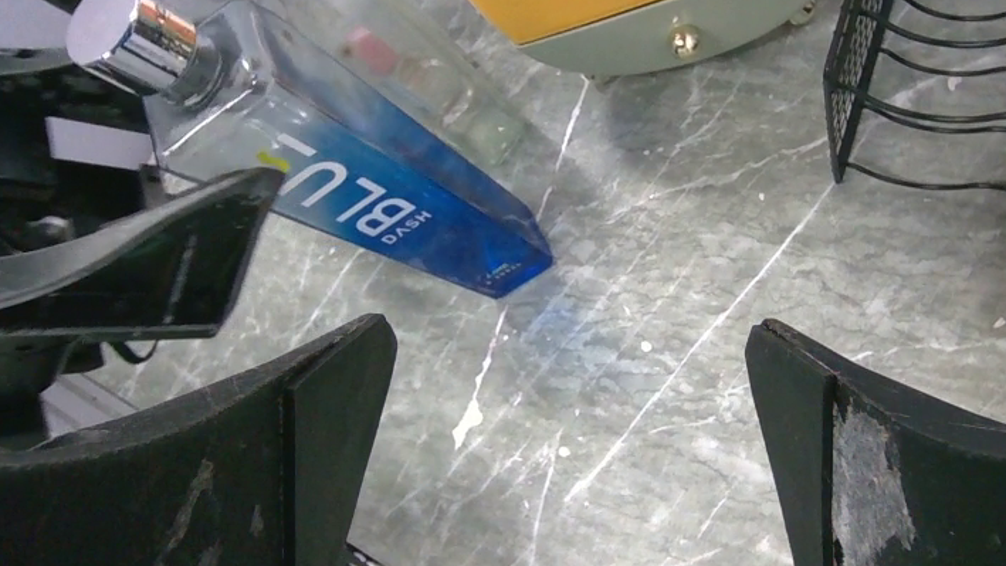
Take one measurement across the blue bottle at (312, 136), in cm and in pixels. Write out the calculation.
Physical size ≈ 7.4 cm
Endpoints: (282, 214), (340, 65)
Apparent size = √((340 − 282)² + (214 − 65)²) = 160 px
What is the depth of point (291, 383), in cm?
10.2
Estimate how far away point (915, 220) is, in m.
0.387
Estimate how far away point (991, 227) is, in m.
0.371
